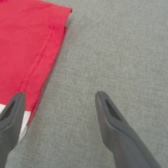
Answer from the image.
Prompt: Give me the depth of the spot at (13, 56). Answer in cm. Round it. Write numbers in words.
Response: Seventeen centimetres.

Prompt: From where the camera stands, is the spot at (111, 120) or the spot at (10, 161) closer?
Response: The spot at (111, 120).

Prompt: What is the Euclidean distance between the spot at (10, 161) and the spot at (49, 45) in cm? Round it. Write numbers in words.
Response: Eleven centimetres.

Prompt: Checking: how far is the spot at (156, 144) from the spot at (13, 56) in cm? Round it. Write numbers in words.
Response: Fifteen centimetres.

Prompt: What's the distance to the spot at (49, 45) from the camera position in cm? Round it. Write numbers in words.
Response: Seventeen centimetres.

Prompt: From where this photo was taken, how far away is the spot at (156, 144) in cm? Round it. Write numbers in words.
Response: Fourteen centimetres.

Prompt: Less than 10 centimetres between the lens and the spot at (126, 100)?
Response: Nope.

Prompt: Estimate how far the spot at (78, 141) lies from the spot at (126, 100) in the physical scene. Answer in cm. Round it. Write numbers in words.
Response: Five centimetres.

